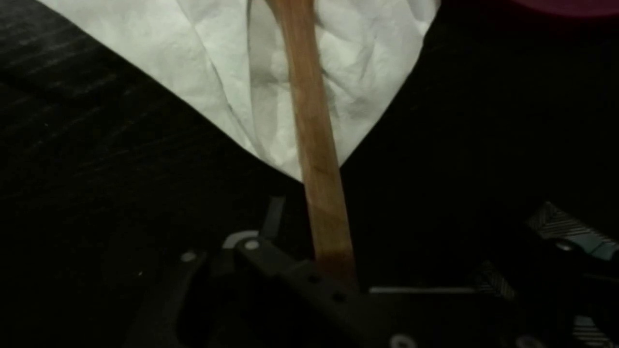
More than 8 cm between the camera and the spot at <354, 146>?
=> Yes
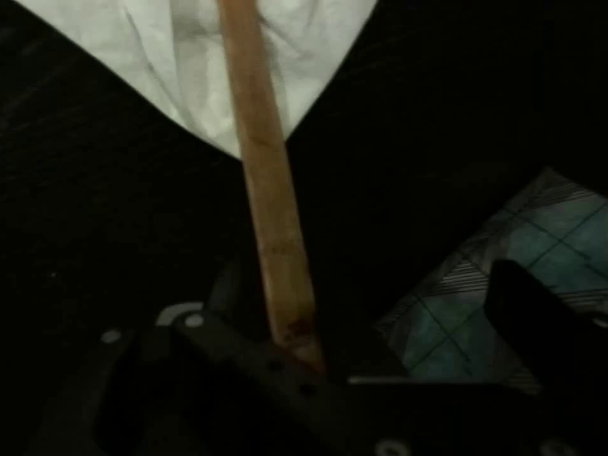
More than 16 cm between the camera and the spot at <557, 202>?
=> Yes
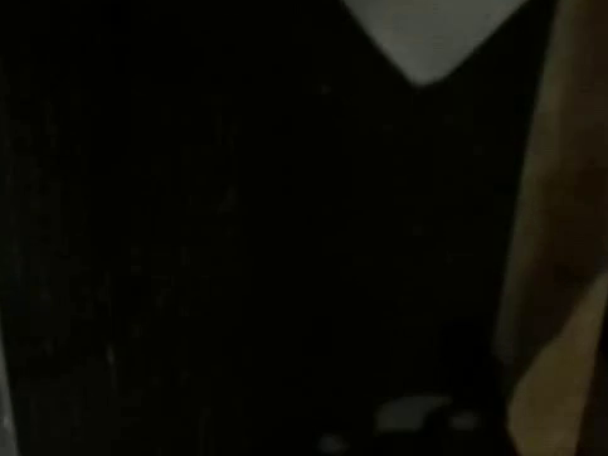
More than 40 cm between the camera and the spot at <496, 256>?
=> No
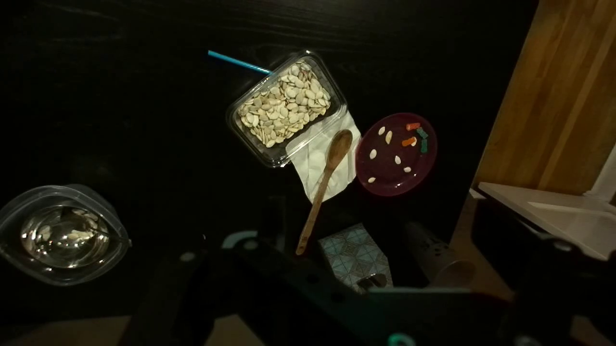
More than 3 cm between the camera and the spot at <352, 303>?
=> Yes
